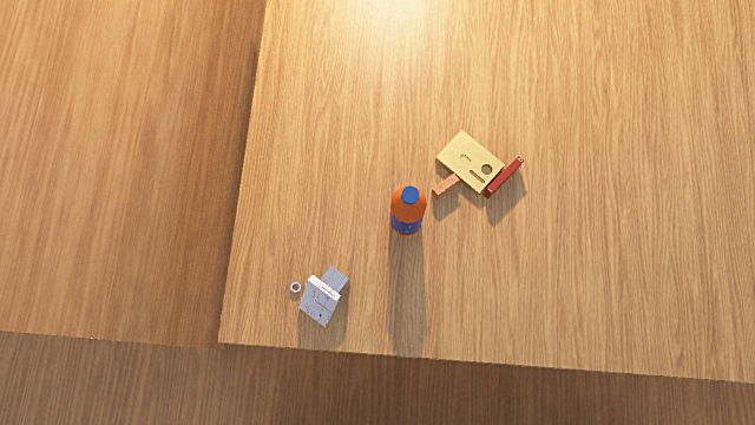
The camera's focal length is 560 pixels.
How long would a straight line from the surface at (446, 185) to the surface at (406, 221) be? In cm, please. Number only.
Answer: 15
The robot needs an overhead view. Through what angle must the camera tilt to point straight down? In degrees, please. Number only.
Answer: 15
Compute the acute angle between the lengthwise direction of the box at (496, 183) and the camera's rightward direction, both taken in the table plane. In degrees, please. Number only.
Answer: 45
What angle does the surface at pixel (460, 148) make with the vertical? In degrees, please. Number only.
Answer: 89
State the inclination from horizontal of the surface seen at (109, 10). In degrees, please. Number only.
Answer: 90
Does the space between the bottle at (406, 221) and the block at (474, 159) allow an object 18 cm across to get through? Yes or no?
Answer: no
